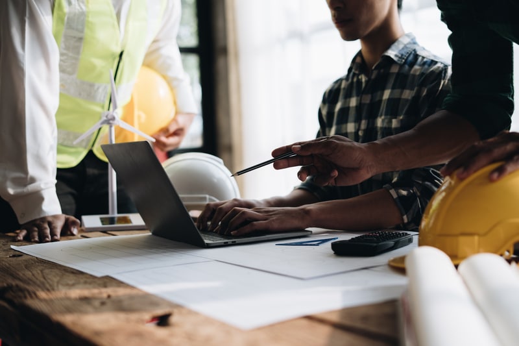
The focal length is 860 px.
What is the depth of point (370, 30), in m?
1.875
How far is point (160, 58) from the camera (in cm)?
231.7
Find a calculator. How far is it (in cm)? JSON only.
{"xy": [372, 243], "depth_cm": 125.1}
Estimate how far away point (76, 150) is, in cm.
200.0
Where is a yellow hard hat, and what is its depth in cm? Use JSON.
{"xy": [147, 106], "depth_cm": 225.2}
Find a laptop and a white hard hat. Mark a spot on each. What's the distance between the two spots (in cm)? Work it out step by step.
Laptop: pixel (167, 199), depth: about 139.1 cm
White hard hat: pixel (200, 178), depth: about 207.5 cm
Gap across the image: about 3.0 cm
Depth gap = 207.5 - 139.1 = 68.4 cm
Total distance = sqrt(gap across the image^2 + depth gap^2) = sqrt(3.0^2 + 68.4^2) = 68.5 cm
